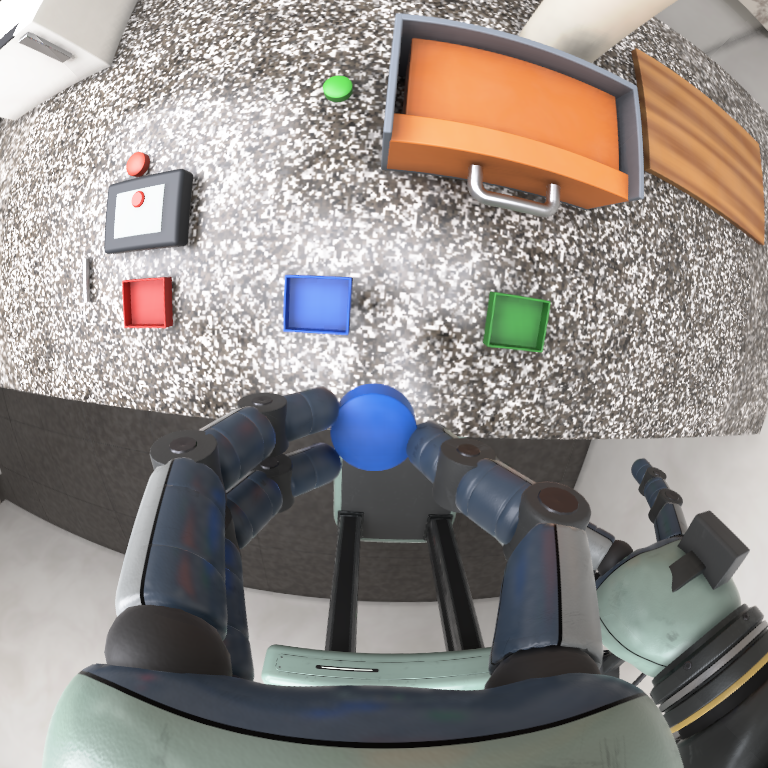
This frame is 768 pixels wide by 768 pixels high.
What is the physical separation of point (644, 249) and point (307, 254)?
0.430 metres

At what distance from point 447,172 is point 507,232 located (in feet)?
0.309

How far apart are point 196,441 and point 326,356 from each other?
30.5 centimetres

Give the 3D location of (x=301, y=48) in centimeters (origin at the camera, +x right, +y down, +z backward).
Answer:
(-9.6, -39.1, -24.9)

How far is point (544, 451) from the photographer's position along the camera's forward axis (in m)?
1.472

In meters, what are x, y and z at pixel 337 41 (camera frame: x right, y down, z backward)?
(-0.054, -0.398, -0.248)

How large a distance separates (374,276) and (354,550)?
38.43 inches

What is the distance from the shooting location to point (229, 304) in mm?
351

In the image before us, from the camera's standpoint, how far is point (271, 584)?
174.9 centimetres

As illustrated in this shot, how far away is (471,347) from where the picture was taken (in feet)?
1.230

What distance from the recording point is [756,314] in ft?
1.175

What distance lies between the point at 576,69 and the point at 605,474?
62.44 inches

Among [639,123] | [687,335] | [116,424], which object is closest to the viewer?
[639,123]

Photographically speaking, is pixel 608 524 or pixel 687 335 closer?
pixel 687 335

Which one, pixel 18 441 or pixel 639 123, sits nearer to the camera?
pixel 639 123

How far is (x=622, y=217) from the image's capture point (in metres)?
0.321

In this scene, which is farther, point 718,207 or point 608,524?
point 608,524

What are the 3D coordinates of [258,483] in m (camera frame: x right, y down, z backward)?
(-0.039, 0.031, -0.099)

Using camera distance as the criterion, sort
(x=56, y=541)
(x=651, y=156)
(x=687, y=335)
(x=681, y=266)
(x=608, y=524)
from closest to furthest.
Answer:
(x=651, y=156), (x=681, y=266), (x=687, y=335), (x=608, y=524), (x=56, y=541)

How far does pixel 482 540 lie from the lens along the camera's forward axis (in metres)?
1.647

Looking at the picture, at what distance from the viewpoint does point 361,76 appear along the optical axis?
0.268 m

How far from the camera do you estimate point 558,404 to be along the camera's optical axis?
1.318ft

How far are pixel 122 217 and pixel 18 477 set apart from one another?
311.9cm
